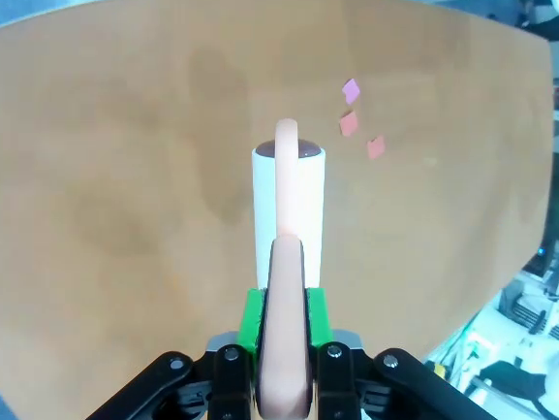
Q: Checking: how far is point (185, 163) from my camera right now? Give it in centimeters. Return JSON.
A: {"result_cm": 27.7}
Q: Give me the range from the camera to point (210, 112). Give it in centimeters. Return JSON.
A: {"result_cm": 27.7}
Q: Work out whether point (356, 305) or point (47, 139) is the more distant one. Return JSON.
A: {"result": "point (356, 305)"}
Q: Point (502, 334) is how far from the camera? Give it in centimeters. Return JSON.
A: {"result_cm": 79.2}
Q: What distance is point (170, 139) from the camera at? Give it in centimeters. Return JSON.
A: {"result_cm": 26.6}
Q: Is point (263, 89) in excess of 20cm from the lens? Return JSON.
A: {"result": true}
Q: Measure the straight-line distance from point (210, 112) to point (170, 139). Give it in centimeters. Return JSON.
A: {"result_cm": 4.0}
